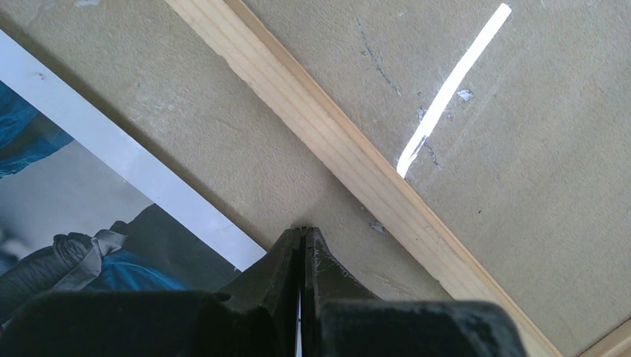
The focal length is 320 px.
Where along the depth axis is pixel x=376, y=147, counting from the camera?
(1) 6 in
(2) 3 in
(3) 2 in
1
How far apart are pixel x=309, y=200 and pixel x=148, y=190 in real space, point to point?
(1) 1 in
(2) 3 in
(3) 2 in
2
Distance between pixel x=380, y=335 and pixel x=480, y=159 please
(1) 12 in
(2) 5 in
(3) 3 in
2
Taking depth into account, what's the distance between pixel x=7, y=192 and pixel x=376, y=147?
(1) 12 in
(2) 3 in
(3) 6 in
3
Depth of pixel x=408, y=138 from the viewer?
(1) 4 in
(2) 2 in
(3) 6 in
3
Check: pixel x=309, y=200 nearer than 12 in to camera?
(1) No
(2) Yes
2
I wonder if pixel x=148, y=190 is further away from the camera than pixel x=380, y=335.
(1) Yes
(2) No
1
